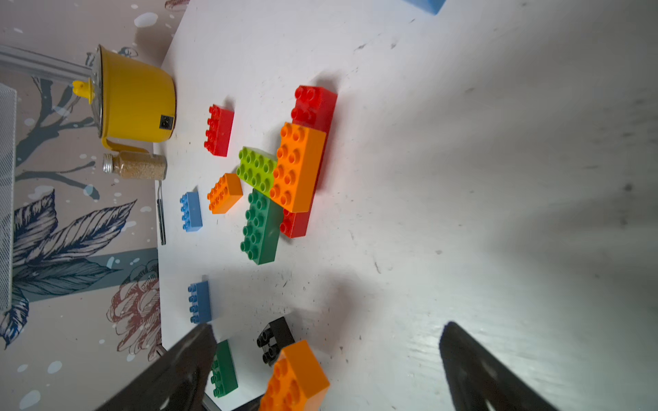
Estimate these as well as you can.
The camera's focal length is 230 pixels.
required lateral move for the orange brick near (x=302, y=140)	Left
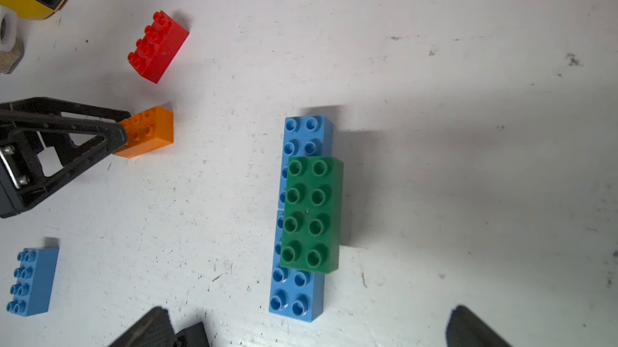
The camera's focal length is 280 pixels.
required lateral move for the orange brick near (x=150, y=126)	Left
